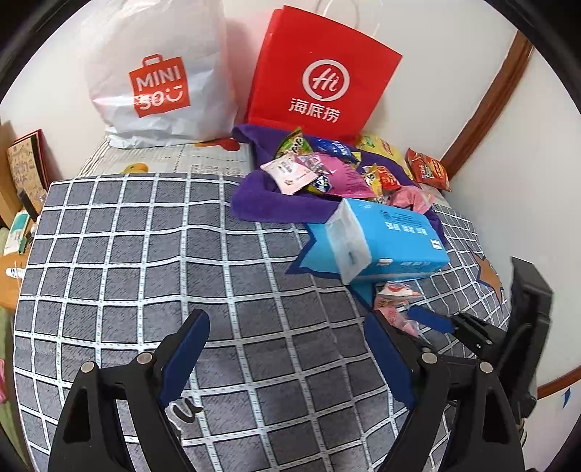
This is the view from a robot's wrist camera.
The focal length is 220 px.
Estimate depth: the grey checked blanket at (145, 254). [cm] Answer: I'd say 18.7 cm.
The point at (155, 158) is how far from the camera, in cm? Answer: The depth is 28.2 cm.
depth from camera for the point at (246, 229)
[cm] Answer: The camera is 24.7 cm from the point at (246, 229).
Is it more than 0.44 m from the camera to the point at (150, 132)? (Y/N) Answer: N
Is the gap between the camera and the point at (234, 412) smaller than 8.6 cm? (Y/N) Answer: N
